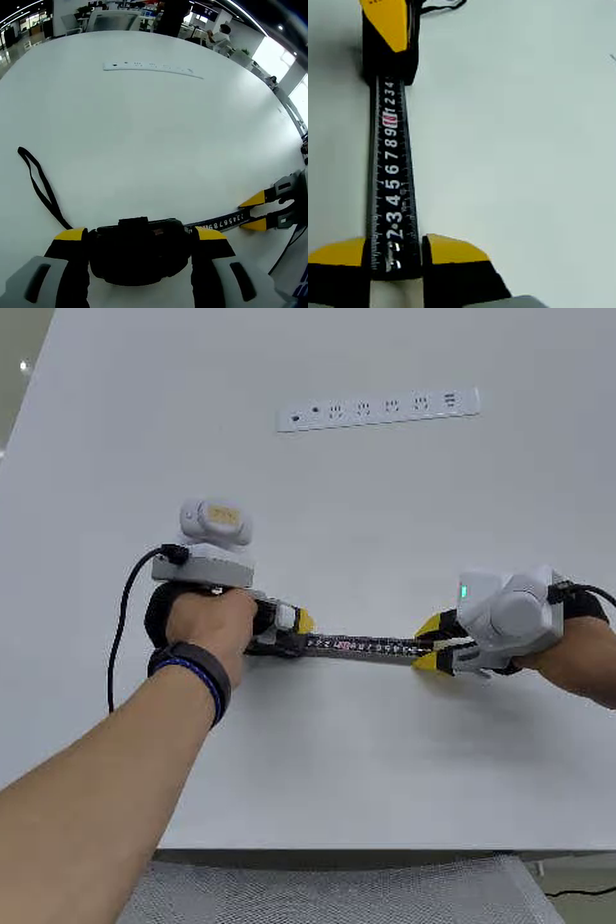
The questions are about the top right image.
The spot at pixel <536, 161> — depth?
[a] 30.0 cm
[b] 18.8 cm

b

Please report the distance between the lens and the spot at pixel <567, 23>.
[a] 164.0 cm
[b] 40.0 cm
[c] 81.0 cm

b

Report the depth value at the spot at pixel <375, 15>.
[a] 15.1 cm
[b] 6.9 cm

a

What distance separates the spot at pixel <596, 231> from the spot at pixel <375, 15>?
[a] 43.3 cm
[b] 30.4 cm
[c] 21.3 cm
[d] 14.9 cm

c

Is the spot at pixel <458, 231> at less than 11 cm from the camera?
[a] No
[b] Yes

a

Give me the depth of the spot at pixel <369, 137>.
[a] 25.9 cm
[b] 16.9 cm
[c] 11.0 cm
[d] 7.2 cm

b

